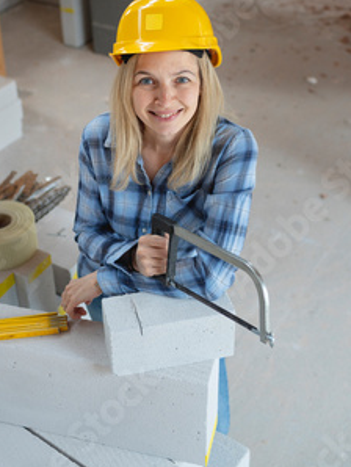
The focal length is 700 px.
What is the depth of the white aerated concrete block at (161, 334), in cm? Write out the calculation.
Opposite edges: (104, 342), (234, 323)
Physical size ≈ 31.0 cm
Size in the image = √((234 - 104)² + (342 - 323)²) = 131 px
Depth = focal length × physical size / size in the image = 700 × 31.0 / 131 = 165.6 cm
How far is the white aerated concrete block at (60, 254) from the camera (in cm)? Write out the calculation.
Opposite edges: (52, 210), (61, 293)
Physical size ≈ 34.1 cm
Size in the image = √((61 - 52)² + (293 - 210)²) = 83 px
Depth = focal length × physical size / size in the image = 700 × 34.1 / 83 = 287.6 cm
